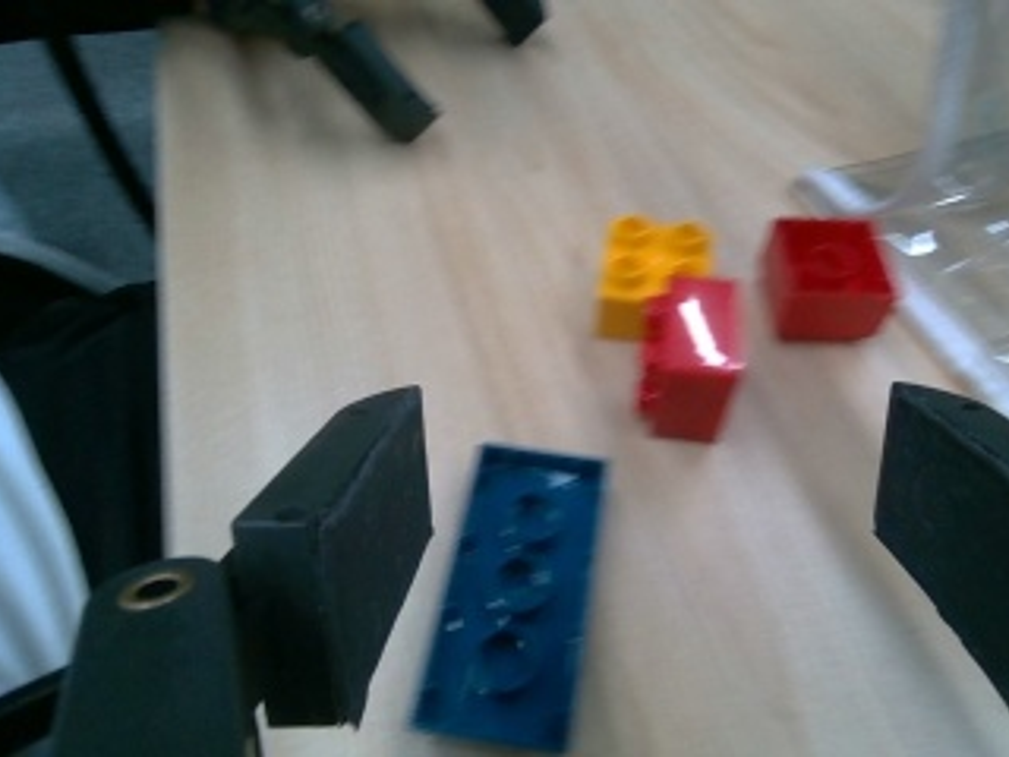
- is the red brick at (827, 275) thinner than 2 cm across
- No
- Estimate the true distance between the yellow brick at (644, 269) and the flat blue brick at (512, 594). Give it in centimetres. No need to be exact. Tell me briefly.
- Close to 9 cm.
